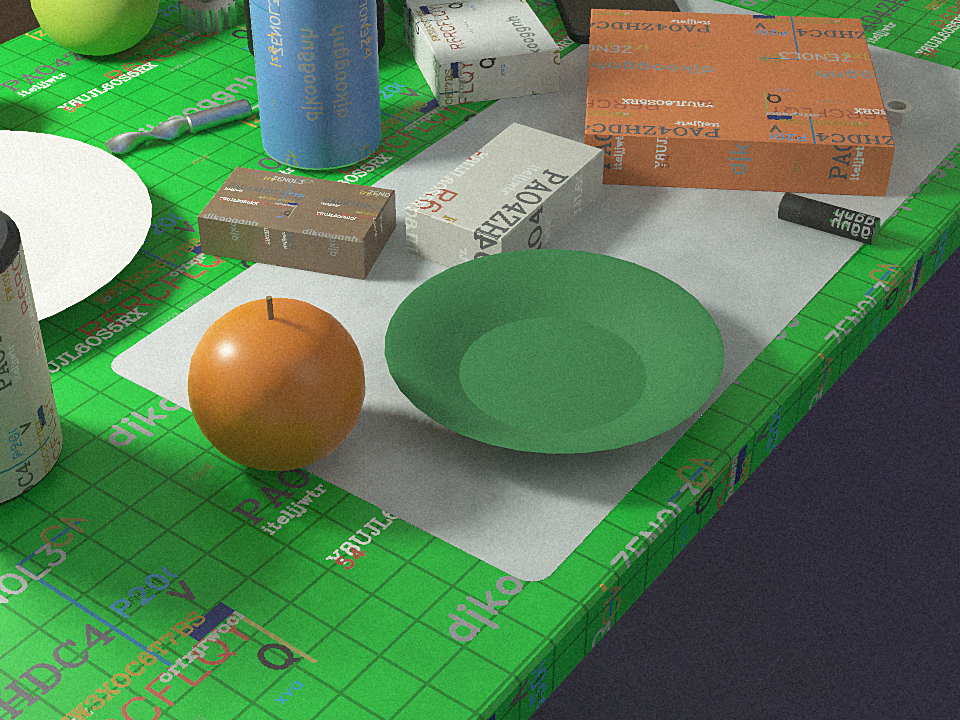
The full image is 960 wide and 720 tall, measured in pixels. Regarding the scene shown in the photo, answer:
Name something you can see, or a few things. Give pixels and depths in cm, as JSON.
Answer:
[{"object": "battery", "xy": [829, 218], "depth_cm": 78.3}, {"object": "box", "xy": [480, 49], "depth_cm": 89.4}]

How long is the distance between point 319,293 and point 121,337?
0.096 meters

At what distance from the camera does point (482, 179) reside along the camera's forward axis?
0.781 meters

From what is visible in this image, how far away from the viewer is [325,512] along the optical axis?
0.626 metres

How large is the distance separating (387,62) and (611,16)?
139mm

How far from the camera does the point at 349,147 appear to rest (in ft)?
2.726

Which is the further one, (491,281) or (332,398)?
(491,281)

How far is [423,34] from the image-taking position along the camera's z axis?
2.986 feet

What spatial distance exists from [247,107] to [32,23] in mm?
442

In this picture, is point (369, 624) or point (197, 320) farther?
point (197, 320)

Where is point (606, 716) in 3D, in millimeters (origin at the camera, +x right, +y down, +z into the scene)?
(123, 345, 1495)

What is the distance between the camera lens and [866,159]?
0.808m

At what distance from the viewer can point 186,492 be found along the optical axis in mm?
635

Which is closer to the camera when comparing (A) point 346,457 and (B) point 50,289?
(A) point 346,457

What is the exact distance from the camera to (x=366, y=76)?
0.816 meters

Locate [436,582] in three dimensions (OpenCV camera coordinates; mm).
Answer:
(-17, 86, 595)

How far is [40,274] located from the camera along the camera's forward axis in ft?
2.471

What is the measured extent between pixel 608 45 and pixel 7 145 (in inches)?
13.41
